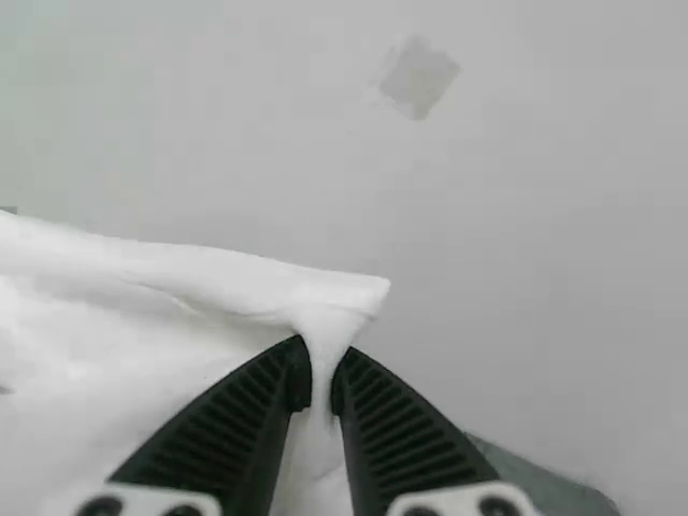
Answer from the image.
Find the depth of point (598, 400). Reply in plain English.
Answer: About 62.6 centimeters.
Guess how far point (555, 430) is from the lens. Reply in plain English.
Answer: About 66.1 centimeters.
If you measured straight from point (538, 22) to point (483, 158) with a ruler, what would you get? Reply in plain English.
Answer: My estimate is 13.1 centimeters.
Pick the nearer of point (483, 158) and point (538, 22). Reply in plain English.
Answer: I'd say point (538, 22).
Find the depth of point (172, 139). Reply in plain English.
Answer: Around 55.0 centimeters.
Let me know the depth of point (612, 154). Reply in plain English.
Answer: I'd estimate 48.3 centimeters.
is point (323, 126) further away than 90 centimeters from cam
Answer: nope
